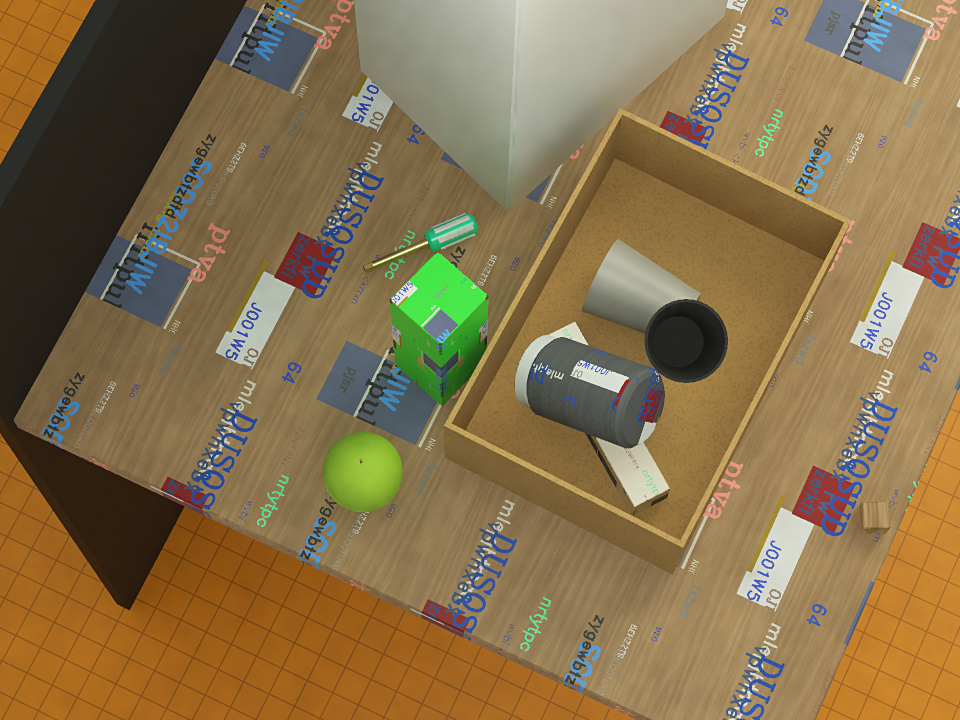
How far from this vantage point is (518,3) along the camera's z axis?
205.4 cm

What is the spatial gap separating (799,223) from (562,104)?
28.2cm

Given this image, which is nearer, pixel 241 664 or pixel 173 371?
pixel 173 371

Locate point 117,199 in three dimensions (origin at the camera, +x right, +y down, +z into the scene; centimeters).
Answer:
(-37.4, -16.5, 246.0)

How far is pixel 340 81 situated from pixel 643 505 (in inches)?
22.43

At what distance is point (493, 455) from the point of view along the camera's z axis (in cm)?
233.4

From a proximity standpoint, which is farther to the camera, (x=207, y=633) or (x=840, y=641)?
(x=207, y=633)

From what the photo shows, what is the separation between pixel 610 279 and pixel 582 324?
86 millimetres

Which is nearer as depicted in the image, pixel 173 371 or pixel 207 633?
pixel 173 371

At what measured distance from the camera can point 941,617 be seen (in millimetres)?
3341

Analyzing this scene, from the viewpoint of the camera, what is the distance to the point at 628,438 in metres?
2.313

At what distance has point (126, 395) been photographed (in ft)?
8.062

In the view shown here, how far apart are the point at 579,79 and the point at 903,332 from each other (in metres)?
0.443

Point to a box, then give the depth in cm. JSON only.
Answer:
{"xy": [439, 328], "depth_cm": 226.2}

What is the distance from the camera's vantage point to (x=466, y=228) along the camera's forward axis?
8.166ft

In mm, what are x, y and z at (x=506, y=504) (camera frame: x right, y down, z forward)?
(27, 147, 2425)

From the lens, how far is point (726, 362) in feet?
8.101

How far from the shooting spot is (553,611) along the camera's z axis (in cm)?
239.3
